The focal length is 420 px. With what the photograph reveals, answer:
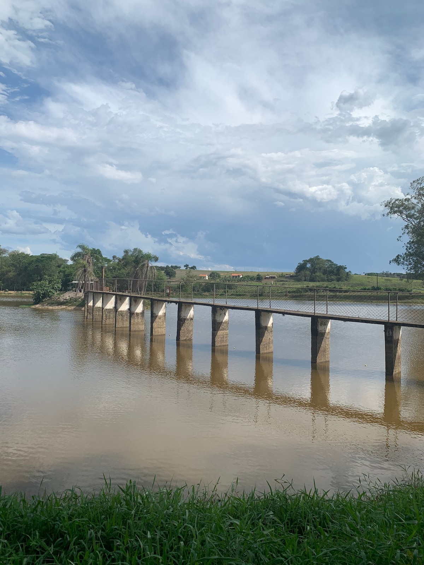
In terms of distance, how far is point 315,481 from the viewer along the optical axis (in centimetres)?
795

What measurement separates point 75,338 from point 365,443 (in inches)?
821

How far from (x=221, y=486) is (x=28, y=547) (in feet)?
13.0

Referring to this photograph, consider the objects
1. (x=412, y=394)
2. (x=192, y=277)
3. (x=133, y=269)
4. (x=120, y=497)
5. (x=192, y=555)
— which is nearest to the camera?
(x=192, y=555)

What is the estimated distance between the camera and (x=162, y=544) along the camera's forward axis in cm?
437

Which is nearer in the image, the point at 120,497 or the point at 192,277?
the point at 120,497

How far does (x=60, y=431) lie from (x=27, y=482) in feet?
8.90

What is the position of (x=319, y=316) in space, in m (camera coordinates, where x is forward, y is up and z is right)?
(18.09, -1.48, 4.61)

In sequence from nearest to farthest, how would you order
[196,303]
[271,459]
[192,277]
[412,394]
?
[271,459] → [412,394] → [196,303] → [192,277]

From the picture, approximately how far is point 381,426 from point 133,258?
5315cm

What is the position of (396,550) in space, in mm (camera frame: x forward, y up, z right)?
(3914, -2497, 1721)

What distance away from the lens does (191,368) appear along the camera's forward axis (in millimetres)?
18734

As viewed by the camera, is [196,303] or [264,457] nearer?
[264,457]

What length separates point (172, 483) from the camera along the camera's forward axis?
7730 mm

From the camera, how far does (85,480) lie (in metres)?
7.80

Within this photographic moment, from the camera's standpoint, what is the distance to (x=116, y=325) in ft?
105

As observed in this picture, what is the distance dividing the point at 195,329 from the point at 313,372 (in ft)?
51.7

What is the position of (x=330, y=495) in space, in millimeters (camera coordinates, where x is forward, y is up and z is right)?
(7332, -3711, 2060)

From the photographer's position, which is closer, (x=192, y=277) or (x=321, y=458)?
(x=321, y=458)

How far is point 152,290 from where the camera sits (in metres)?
29.1

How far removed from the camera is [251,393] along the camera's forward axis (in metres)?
14.7

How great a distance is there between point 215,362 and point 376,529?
1581cm

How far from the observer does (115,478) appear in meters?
7.88
